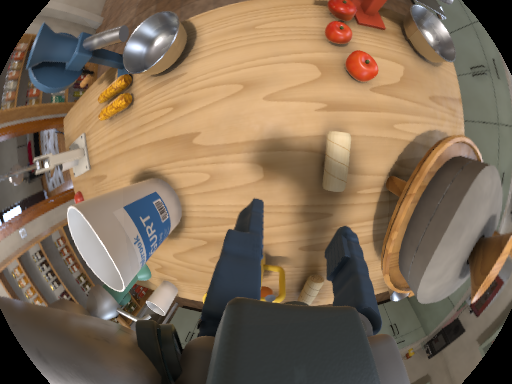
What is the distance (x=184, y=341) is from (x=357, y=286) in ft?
7.701

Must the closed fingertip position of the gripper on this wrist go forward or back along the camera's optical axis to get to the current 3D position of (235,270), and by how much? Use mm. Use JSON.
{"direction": "back", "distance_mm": 84}

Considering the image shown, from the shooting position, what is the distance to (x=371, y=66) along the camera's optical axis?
196 millimetres

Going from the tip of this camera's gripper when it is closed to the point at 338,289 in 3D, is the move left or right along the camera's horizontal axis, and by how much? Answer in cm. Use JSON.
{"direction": "right", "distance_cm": 5.4}

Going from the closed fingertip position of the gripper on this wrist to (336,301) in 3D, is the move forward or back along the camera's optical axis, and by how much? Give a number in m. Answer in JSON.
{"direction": "back", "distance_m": 0.064}

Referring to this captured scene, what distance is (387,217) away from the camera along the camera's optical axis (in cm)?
33.3

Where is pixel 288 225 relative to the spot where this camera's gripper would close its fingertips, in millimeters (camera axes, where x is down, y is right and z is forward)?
(55, 71, 227)

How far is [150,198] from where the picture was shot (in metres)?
0.303

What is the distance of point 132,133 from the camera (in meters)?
0.359

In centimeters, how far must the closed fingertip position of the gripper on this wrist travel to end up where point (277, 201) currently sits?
21.6

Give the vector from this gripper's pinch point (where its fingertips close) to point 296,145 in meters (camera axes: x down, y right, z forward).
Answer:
(-0.113, 0.076, 0.169)

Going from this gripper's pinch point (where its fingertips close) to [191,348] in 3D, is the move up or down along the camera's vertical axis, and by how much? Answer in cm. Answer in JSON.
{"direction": "down", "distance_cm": 2.0}

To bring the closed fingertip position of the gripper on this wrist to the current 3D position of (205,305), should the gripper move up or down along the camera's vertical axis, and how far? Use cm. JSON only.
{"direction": "down", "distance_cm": 1.7}

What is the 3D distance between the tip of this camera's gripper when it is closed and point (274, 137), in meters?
0.216

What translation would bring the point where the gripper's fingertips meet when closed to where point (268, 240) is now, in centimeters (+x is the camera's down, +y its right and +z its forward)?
(9.5, 2.7, 24.7)

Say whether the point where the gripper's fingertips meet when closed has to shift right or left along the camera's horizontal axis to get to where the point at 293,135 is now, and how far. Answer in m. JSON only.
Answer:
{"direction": "right", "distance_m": 0.070}

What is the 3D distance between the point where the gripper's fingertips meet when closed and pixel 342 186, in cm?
22.3

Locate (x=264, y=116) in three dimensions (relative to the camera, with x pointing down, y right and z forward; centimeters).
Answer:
(-14.8, 1.7, 30.9)

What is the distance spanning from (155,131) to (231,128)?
20.0 centimetres

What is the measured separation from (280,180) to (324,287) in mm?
359
